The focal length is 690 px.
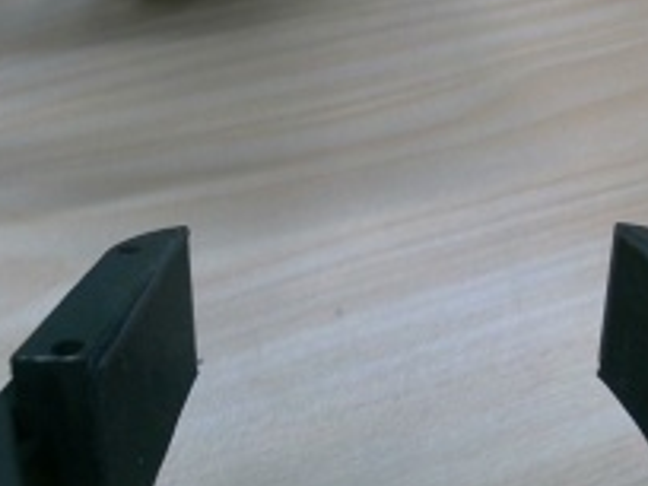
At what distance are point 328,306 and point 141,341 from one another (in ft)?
0.298

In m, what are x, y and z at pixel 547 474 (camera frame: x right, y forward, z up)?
(0.049, 0.150, -0.051)

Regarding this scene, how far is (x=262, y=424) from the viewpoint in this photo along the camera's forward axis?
15.4cm

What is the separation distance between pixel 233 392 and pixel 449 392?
4.9cm

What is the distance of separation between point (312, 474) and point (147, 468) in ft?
0.235

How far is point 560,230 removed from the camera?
180 millimetres

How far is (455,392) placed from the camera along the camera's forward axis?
159 millimetres

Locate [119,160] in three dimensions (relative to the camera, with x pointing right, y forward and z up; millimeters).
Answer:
(-55, 188, 22)

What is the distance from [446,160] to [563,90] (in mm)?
47

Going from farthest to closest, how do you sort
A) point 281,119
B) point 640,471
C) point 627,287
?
1. point 281,119
2. point 640,471
3. point 627,287

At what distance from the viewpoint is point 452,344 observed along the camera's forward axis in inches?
6.47

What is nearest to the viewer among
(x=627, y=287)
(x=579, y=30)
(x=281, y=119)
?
(x=627, y=287)

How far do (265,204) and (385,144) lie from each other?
0.127ft

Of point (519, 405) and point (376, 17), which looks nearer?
point (519, 405)

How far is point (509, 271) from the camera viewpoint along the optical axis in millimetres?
174

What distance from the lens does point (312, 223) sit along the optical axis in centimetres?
18.0

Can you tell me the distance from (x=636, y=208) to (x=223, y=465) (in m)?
0.126

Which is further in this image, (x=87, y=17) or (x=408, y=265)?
(x=87, y=17)

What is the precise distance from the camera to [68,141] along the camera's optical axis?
191mm

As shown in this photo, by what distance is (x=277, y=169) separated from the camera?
0.188 metres

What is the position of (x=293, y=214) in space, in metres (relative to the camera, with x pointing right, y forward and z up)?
(-0.008, 0.181, 0.008)

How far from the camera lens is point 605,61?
0.692ft

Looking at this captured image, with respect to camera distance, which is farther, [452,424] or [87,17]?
[87,17]
